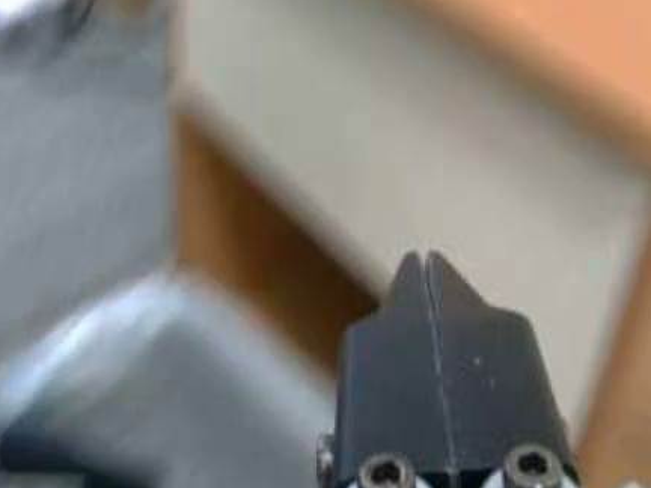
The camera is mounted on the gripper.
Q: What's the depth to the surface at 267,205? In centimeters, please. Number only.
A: 73.3
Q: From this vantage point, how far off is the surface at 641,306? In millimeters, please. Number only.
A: 337
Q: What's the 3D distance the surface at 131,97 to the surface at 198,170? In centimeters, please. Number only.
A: 47.6
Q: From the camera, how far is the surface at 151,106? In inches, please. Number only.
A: 41.8
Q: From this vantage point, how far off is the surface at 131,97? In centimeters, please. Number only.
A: 107.2
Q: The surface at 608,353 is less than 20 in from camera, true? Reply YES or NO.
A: YES
